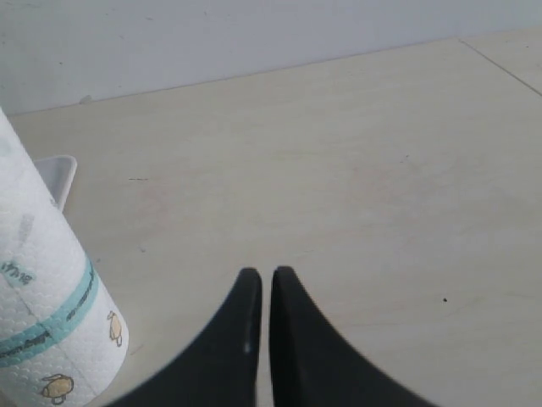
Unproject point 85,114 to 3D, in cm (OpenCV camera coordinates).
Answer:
(-27.3, -10.5, 62.5)

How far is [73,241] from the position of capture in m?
0.252

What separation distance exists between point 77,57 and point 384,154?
46.0cm

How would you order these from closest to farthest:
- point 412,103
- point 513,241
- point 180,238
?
point 513,241 < point 180,238 < point 412,103

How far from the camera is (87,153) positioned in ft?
1.746

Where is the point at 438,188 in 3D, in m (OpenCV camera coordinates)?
(0.155, 0.003, 0.386)

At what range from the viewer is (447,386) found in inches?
9.73

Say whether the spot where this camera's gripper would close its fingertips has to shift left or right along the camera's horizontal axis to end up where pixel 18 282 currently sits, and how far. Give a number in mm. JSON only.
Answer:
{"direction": "left", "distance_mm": 127}

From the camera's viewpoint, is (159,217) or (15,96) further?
(15,96)

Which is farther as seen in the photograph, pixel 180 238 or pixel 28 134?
pixel 28 134

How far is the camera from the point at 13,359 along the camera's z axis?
22.8 cm

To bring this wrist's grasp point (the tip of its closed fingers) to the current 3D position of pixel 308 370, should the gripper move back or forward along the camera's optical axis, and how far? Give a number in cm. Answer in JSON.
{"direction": "back", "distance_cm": 5.1}

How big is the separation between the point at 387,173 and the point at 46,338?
0.316m

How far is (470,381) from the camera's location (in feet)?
0.810

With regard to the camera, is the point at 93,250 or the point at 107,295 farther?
the point at 93,250

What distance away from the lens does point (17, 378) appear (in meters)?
0.235

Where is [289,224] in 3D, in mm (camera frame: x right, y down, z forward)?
(17, 35, 376)

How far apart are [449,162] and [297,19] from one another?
0.331 meters

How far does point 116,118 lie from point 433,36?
502 millimetres

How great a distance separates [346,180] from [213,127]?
20.9 centimetres

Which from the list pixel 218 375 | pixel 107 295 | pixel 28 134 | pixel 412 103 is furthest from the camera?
pixel 28 134

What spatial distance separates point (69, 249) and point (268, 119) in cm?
34.2

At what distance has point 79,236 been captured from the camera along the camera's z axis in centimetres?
40.2

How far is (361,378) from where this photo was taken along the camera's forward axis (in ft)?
0.220

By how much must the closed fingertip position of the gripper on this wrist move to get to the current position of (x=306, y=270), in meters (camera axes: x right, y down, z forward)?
(0.030, 0.036, 0.210)

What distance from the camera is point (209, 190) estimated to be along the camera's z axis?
433 mm

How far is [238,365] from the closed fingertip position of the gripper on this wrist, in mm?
50
